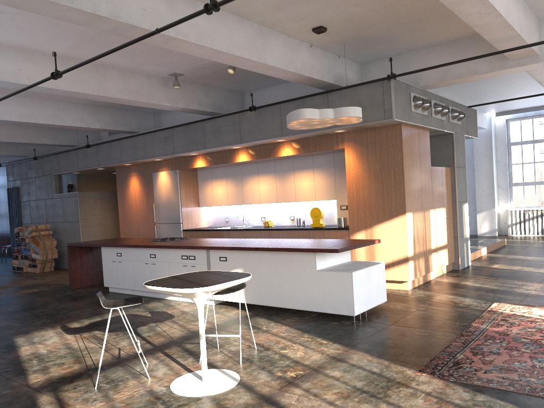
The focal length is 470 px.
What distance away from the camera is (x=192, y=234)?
10.8 meters

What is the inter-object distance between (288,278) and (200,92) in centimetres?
471

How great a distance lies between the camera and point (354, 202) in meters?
8.14

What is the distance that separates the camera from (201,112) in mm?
9585

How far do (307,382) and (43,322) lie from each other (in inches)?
189

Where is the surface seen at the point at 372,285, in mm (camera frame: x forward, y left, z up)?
(6228, -1061, -936)

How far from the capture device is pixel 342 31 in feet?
22.2

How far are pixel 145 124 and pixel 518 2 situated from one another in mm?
8728

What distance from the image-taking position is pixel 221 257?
23.7 ft

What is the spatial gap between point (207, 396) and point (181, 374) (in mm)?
658

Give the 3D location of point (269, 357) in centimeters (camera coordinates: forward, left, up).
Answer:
(482, 23, -147)

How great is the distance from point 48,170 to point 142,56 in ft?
26.3

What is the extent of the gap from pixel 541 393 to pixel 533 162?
12877 millimetres

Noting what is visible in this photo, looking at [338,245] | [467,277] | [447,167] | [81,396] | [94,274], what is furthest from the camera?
[94,274]

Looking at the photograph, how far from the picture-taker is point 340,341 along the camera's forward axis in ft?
17.1

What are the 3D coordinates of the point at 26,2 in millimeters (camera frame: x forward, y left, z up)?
(4115, 2326, 1854)

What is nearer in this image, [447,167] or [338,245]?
[338,245]

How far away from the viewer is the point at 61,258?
1354cm

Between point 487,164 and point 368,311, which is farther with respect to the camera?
point 487,164

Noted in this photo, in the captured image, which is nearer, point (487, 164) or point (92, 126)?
point (92, 126)

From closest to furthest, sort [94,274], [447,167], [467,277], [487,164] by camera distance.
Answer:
[467,277]
[447,167]
[94,274]
[487,164]

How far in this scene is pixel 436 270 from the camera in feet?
28.7

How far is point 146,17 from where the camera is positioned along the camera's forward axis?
490 cm
